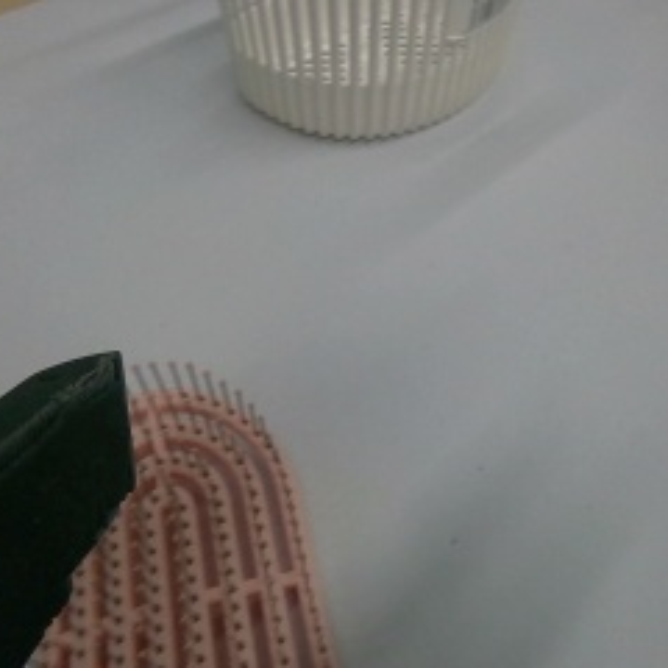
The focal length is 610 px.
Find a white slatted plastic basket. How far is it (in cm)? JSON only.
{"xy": [354, 68], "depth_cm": 24.9}
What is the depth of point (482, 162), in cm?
28.3
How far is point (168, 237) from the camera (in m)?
0.25
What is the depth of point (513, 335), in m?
0.23
